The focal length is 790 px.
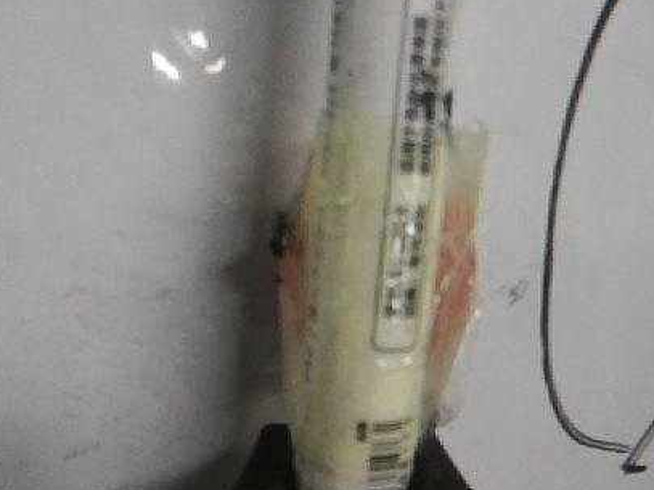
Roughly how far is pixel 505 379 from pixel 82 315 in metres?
0.070

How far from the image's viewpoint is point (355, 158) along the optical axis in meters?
0.081

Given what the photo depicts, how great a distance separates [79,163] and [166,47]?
19 mm

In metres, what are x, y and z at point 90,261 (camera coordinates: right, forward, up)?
(-0.033, 0.112, -0.002)

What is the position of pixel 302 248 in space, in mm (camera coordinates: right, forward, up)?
(-3, 90, 0)

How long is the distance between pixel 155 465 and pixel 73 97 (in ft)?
0.186

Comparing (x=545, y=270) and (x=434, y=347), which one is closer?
(x=434, y=347)

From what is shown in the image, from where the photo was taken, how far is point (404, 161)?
0.080m

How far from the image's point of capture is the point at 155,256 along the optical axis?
0.114 metres

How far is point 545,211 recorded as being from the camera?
128mm

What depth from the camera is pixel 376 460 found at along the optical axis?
0.088 metres

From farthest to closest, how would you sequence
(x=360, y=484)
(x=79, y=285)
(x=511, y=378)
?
(x=511, y=378), (x=79, y=285), (x=360, y=484)

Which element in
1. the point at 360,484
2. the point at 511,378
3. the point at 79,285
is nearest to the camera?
the point at 360,484

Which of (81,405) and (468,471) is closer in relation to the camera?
(81,405)

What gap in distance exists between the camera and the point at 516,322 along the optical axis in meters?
0.132

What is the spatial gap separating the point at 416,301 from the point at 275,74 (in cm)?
4.4

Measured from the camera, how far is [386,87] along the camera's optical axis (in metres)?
0.079

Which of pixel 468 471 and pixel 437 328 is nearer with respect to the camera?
pixel 437 328

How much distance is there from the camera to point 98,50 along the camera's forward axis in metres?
0.105

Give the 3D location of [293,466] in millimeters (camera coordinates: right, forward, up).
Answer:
(-4, 97, -27)

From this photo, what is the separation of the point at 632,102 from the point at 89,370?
93mm

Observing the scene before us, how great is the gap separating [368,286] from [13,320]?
0.056m

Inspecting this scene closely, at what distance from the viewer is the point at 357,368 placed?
3.35 inches
